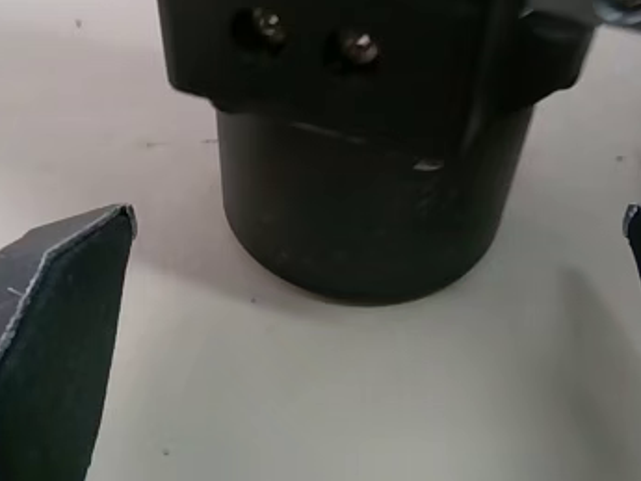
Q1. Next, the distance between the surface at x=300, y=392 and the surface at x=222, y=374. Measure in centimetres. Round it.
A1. 1 centimetre

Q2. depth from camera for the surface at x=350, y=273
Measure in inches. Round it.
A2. 4 inches

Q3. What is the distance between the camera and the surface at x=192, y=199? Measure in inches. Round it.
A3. 5 inches

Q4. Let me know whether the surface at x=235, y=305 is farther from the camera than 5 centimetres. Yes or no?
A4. yes

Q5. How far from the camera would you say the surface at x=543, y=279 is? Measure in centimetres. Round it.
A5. 12 centimetres

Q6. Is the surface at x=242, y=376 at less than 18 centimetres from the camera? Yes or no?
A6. yes

